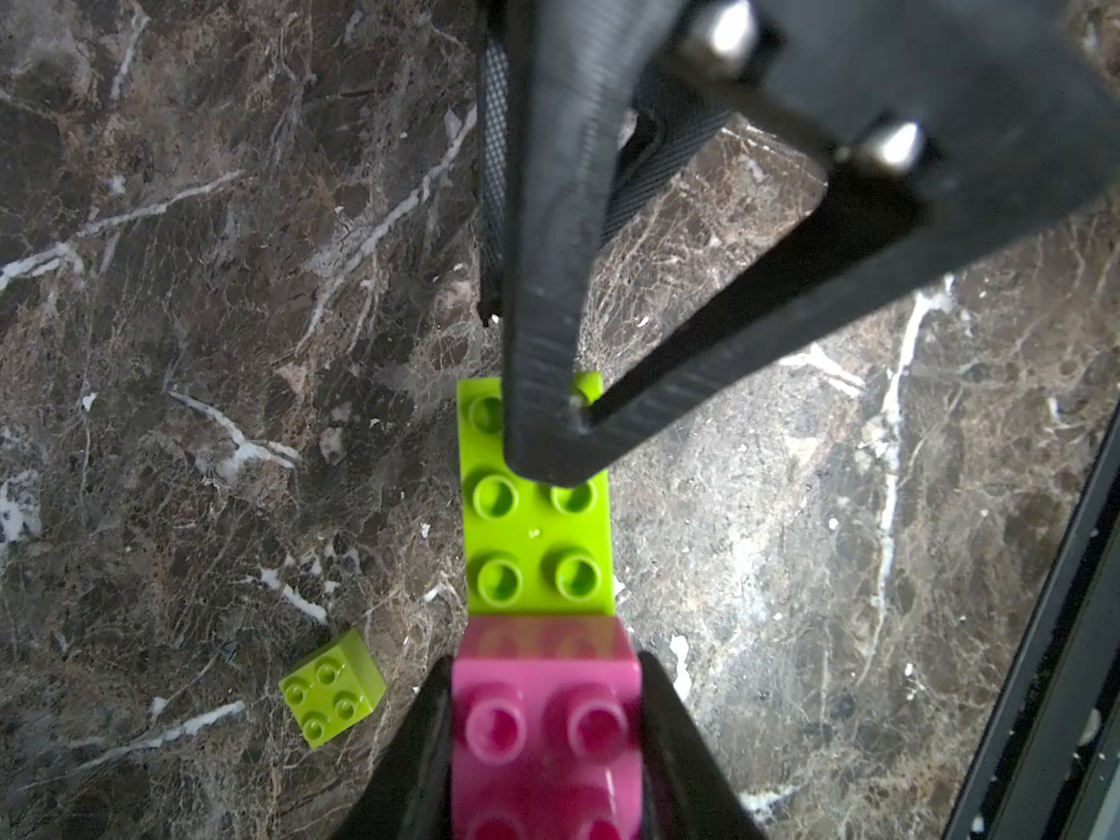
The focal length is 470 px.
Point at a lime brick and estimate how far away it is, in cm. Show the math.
Position in the image: (535, 529)
Edges: (463, 501), (607, 493)
Apparent size = √((607 − 463)² + (501 − 493)²) = 144 px
True size ≈ 3.0 cm
Distance from the camera = focal length × true size / apparent size = 470 × 3.0 / 144 = 9.8 cm
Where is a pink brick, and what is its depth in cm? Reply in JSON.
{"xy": [544, 771], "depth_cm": 6.6}
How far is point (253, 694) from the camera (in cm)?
22.5
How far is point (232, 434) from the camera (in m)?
0.229
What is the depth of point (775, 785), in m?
0.219
